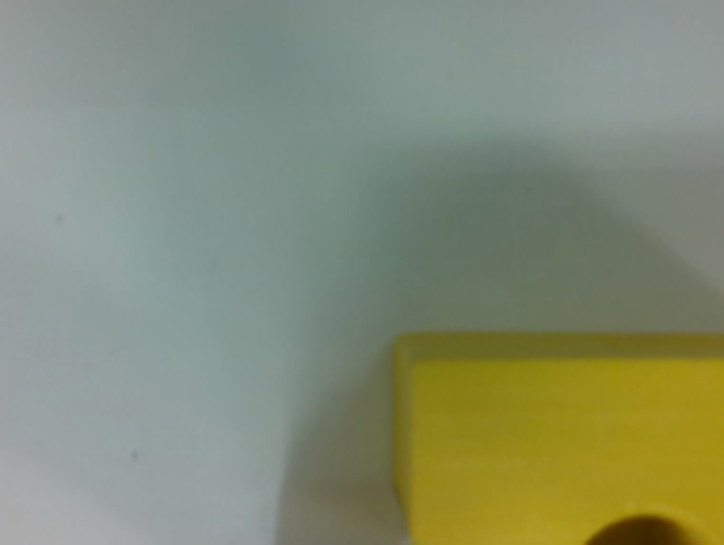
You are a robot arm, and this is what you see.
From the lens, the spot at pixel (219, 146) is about 0.150 m away.
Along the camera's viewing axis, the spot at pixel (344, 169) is 0.151 m out.
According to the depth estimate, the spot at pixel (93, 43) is 0.149 m from the camera.
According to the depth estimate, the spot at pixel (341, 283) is 0.152 m from the camera.
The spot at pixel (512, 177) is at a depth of 0.153 m.
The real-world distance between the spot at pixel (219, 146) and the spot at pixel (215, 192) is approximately 0.006 m.
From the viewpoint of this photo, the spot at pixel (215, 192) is 0.150 m away.
